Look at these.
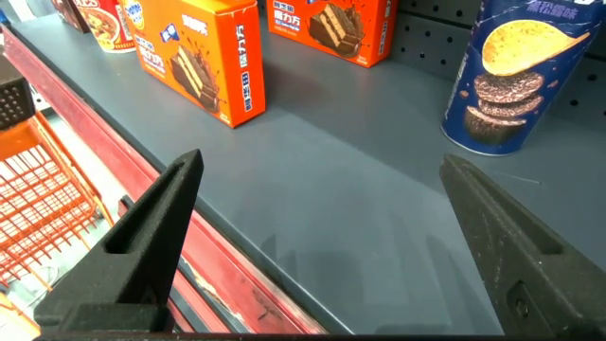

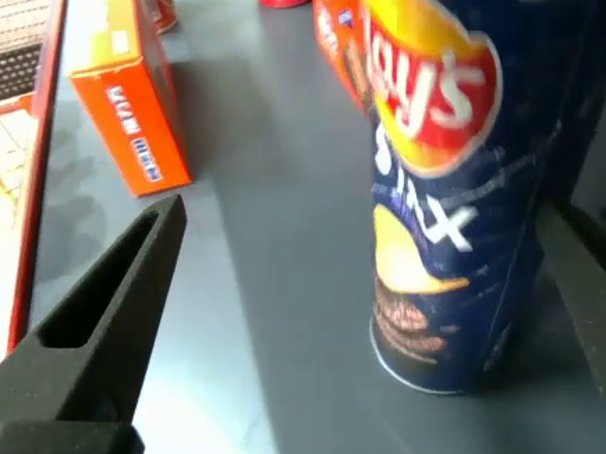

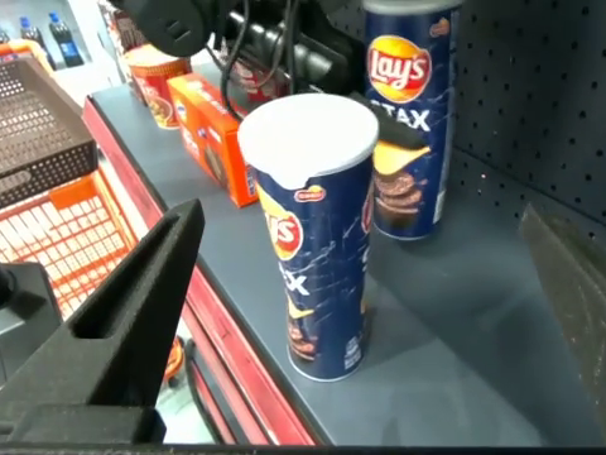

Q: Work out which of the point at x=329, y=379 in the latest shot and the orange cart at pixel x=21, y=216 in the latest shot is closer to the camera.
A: the point at x=329, y=379 in the latest shot
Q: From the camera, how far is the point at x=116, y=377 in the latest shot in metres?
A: 0.07 m
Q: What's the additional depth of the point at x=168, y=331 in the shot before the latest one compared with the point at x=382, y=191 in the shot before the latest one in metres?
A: 0.14 m
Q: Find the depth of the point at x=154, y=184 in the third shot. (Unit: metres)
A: 0.56 m
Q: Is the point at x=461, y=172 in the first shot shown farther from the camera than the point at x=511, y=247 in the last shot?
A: no
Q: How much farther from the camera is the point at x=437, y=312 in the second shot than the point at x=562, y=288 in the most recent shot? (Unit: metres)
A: 0.06 m
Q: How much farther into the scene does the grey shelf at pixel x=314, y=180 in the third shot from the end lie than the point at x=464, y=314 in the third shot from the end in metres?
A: 0.07 m
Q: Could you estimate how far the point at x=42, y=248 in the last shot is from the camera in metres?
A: 0.83 m
